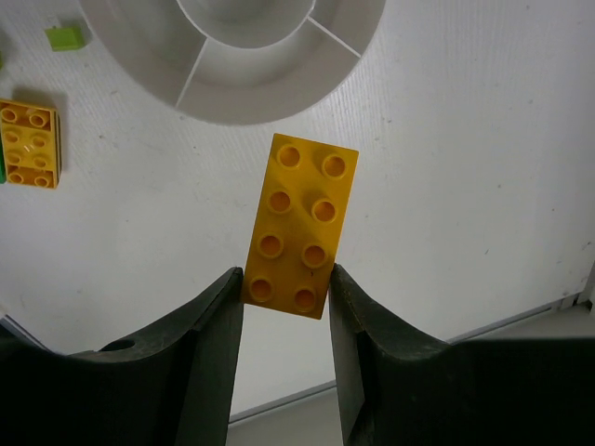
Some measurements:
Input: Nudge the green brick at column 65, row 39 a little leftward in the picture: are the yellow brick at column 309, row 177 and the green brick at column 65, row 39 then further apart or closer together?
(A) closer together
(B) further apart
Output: B
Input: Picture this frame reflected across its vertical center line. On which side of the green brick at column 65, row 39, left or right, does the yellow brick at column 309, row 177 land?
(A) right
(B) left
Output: B
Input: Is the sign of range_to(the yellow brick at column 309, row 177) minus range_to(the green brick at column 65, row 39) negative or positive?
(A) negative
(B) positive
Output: A
